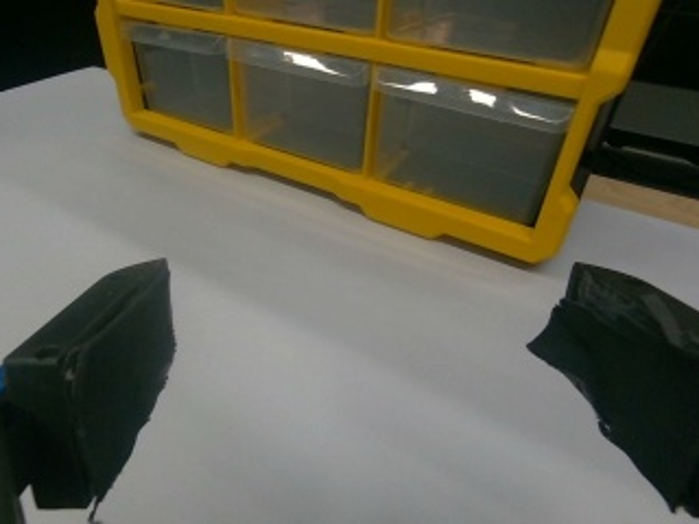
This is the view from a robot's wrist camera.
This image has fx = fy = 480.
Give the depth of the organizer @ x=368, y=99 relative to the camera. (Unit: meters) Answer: The camera is 0.315 m from the organizer @ x=368, y=99.
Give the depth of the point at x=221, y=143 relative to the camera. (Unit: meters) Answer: The camera is 0.391 m from the point at x=221, y=143.
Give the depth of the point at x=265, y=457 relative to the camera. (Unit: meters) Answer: The camera is 0.201 m from the point at x=265, y=457.
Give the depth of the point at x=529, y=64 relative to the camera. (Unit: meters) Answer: The camera is 0.259 m from the point at x=529, y=64.
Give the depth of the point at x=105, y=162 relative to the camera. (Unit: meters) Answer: The camera is 0.403 m from the point at x=105, y=162.
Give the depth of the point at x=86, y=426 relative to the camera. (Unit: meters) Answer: The camera is 0.063 m from the point at x=86, y=426.
